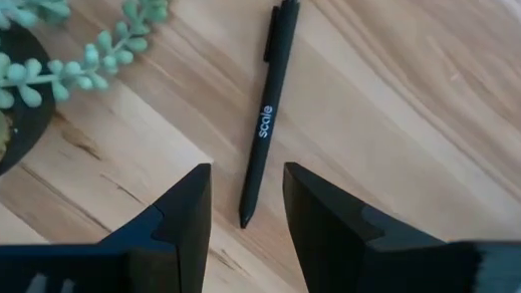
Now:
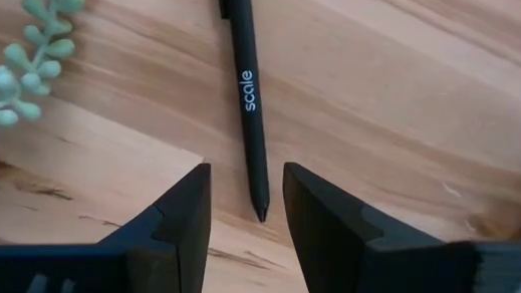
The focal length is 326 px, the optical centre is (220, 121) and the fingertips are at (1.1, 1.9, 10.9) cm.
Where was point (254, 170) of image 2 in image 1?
[249, 183]
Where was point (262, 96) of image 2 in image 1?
[274, 129]
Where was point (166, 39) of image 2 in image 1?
[215, 62]
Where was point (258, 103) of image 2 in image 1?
[269, 133]
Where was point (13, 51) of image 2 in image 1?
[104, 36]
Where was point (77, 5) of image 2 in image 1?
[161, 18]
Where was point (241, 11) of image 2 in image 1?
[279, 60]
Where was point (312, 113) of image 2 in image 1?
[308, 154]
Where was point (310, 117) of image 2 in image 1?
[306, 157]
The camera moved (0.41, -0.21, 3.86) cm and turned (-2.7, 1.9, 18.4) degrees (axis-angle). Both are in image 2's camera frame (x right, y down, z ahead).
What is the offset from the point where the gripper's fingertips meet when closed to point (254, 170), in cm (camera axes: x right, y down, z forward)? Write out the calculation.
Same point in image 1: (249, 183)
Lens distortion: small
With the camera's turn undone = (249, 183) rotated by (2.7, -1.9, -18.4) degrees = (254, 157)
Disparity in y = 157 - 170 = -13 px
Pixels from centre = 157 - 121 = 36 px
Depth = (focal length * move down - pixels from centre * move ahead) / disparity = (326 * (-0.21) - 36 * 3.86) / (-13) = (-68.46 - 138.96) / (-13) = -207.42 / (-13) = 16.0 cm
Right of the camera = (x - centre x) * depth / focal length = (254 - 220) * 16.0 / 326 = 1.7 cm
Down from the camera = (y - centre y) * depth / focal length = (170 - 121) * 16.0 / 326 = 2.4 cm
Offset = (right, down, depth) - fingertips = (1.7, 2.4, 16.0) - (1.1, 1.9, 10.9) = (0.6, 0.5, 5.1) cm
Between the fingers? no
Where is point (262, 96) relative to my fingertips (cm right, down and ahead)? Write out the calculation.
Same point in image 1: (274, 129)
Lens distortion: small
With the camera's turn undone = (274, 129) rotated by (2.7, -1.9, -18.4) degrees = (261, 98)
Disparity in y = 98 - 96 = 2 px, too small to triangulate
Depth by eye: about 15.6 cm
Right of the camera = (x - centre x) * depth / focal length = (262 - 220) * 15.6 / 326 = 2.0 cm
Down from the camera = (y - centre y) * depth / focal length = (96 - 121) * 15.6 / 326 = -1.2 cm
Offset = (right, down, depth) - fingertips = (2.0, -1.2, 15.6) - (1.1, 1.9, 10.9) = (0.9, -3.1, 4.7) cm
Between the fingers? no
